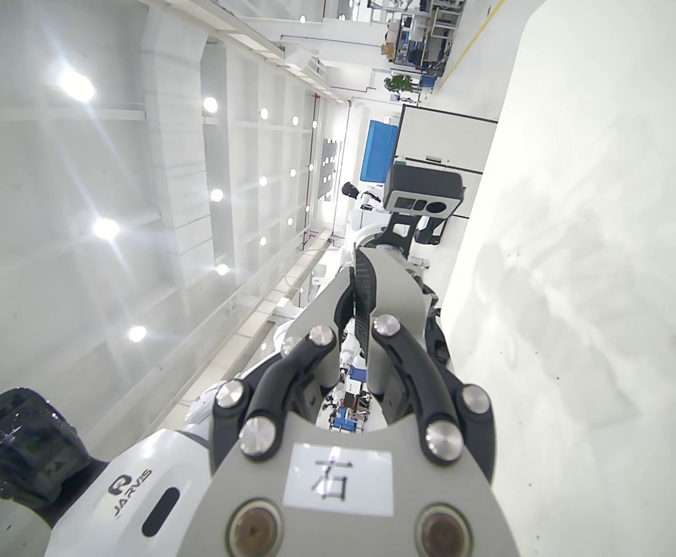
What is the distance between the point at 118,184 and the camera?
261.2 cm

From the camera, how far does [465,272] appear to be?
508 millimetres

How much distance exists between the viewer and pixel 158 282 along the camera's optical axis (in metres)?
3.366

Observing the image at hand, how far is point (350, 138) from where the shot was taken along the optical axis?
20.240 feet

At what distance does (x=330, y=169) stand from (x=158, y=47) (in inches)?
169.50

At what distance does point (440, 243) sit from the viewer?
3495 mm

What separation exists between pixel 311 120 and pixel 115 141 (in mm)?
4588

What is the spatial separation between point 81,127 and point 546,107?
3532 millimetres

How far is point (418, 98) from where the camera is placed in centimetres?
549.5

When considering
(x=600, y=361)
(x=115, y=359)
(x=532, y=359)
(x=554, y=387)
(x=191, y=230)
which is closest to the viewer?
(x=600, y=361)

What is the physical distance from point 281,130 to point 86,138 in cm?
358.3

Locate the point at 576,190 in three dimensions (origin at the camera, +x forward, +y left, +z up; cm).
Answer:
(23.3, -22.8, 7.5)

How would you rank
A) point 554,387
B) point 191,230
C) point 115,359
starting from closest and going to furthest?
point 554,387
point 115,359
point 191,230

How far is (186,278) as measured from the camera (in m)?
3.758

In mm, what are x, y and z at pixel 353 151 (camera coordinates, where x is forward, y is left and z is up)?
(6223, -272, 2913)

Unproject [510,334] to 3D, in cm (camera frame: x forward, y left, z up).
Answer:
(30.7, -20.9, -8.4)

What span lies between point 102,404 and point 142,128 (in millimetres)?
3413

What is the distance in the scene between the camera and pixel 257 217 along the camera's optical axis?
16.648 feet

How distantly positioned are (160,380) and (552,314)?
15.989ft

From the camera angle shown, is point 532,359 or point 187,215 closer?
point 532,359

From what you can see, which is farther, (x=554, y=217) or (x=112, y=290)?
(x=112, y=290)

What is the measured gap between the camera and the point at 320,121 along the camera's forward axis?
614.0cm
